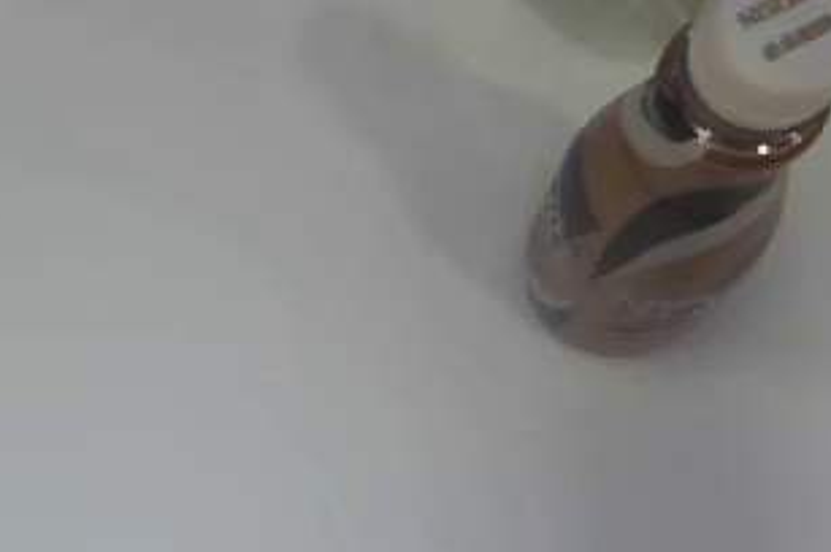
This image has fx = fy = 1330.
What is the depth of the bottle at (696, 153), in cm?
34.1
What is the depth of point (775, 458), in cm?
41.2
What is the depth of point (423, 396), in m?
0.420
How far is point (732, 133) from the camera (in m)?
0.282
